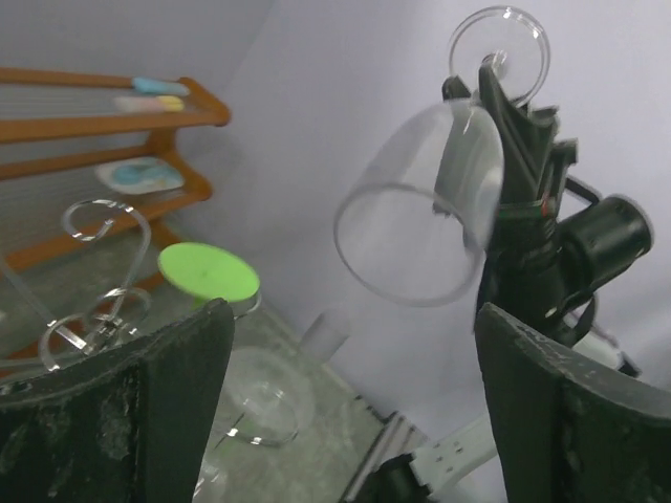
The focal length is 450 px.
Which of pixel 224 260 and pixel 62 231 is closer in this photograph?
pixel 224 260

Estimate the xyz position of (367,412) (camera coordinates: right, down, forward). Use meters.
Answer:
(0.065, 0.319, 0.891)

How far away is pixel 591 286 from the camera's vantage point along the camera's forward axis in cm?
33.0

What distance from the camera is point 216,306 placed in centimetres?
13.8

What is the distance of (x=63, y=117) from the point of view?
1.609 feet

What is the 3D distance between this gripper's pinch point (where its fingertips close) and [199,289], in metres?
0.20

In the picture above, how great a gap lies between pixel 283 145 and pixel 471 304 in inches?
19.35

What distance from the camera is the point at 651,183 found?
2.354ft

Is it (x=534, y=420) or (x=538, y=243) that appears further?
(x=538, y=243)

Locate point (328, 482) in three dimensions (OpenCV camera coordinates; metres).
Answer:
(-0.010, 0.361, 0.705)

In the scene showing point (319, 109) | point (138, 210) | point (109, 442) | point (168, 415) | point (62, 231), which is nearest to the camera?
point (109, 442)

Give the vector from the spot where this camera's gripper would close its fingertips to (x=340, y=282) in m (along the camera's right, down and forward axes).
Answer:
(0.005, 0.045, 0.789)

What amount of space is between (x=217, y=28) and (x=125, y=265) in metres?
0.45

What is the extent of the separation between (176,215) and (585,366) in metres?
1.06

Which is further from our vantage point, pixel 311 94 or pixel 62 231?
pixel 311 94

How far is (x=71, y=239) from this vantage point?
56.2 cm

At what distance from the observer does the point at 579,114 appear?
73.9 cm

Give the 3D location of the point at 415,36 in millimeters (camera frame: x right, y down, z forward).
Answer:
(145, -386, 801)

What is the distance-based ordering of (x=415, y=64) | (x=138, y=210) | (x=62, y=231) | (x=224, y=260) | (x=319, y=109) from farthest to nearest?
(x=319, y=109) → (x=415, y=64) → (x=138, y=210) → (x=62, y=231) → (x=224, y=260)

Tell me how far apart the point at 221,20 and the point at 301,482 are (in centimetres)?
78.8

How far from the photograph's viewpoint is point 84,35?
2.172 feet

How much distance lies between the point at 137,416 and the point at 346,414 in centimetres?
81.1

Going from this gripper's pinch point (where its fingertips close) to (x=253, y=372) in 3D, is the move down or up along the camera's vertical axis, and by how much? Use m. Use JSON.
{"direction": "down", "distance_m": 0.063}

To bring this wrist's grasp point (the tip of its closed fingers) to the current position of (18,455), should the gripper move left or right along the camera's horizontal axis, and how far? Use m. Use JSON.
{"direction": "left", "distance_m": 0.048}

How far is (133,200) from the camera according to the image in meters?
0.71

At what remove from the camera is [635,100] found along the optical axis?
2.319 feet

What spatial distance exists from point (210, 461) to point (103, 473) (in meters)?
0.60
